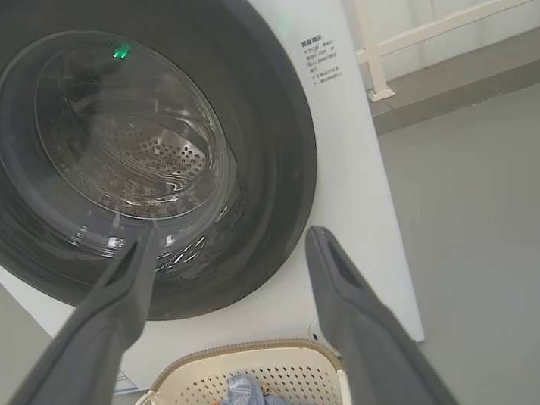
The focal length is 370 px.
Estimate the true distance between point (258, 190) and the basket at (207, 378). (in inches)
13.4 inches
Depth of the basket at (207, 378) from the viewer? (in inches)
22.8 inches
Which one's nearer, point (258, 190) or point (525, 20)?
point (258, 190)
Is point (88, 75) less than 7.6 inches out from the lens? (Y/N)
N
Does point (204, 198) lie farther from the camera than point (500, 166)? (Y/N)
N
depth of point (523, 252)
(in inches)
27.8 inches
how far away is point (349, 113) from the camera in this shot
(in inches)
16.2 inches
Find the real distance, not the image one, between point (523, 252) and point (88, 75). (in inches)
29.6 inches
